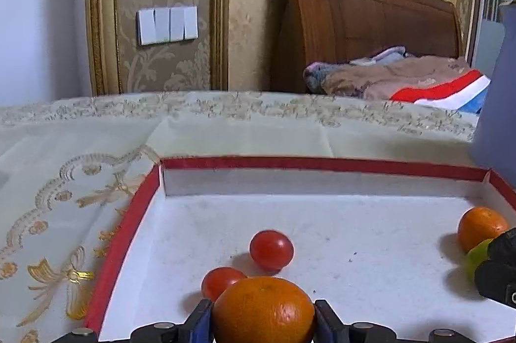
Compute the depth of the tomatoes at pixel column 272, row 250 in camera coordinates. No need to be exact. Don't use digits. Two hundred thirty-six millimetres
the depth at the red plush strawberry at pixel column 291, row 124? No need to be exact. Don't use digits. Not found
Where in the image can you see an orange? column 264, row 323
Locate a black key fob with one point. Not in frame
